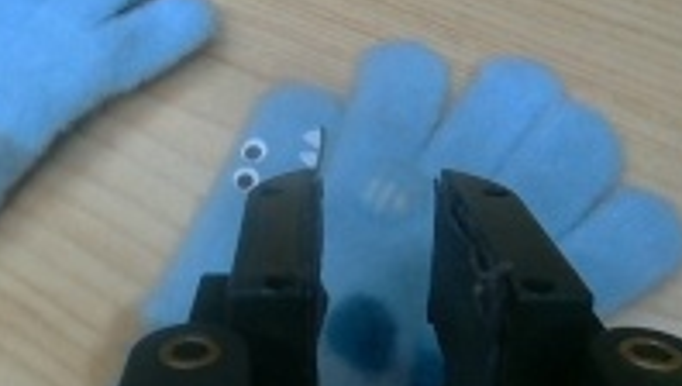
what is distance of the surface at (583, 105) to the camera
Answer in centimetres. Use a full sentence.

In camera coordinates, the surface at (583, 105) has a depth of 17.0 cm.

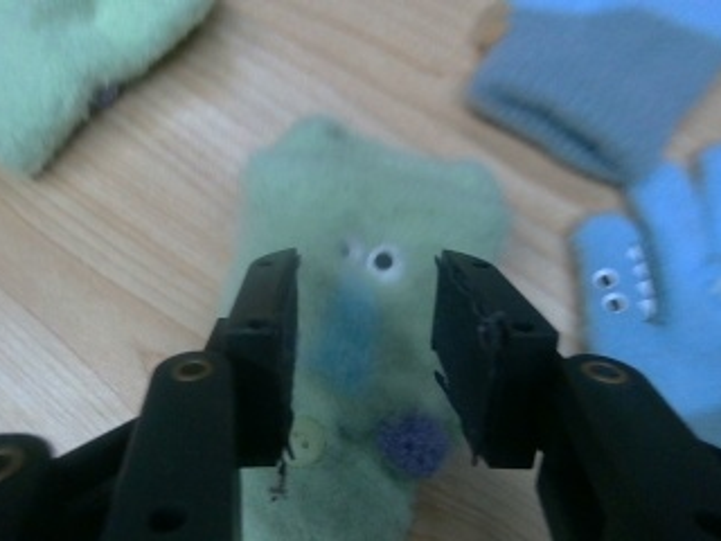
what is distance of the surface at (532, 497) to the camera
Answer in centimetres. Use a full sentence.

In camera coordinates, the surface at (532, 497) has a depth of 12.8 cm.

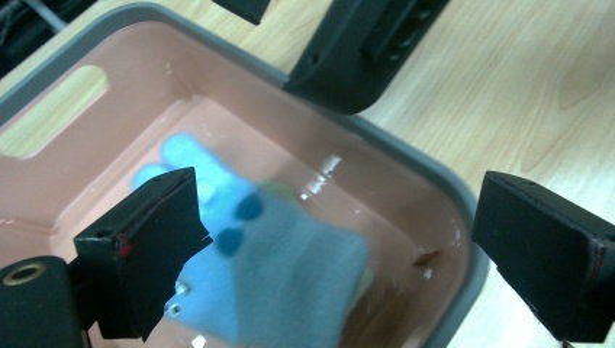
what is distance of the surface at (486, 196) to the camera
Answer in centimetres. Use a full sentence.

In camera coordinates, the surface at (486, 196) has a depth of 9.5 cm.

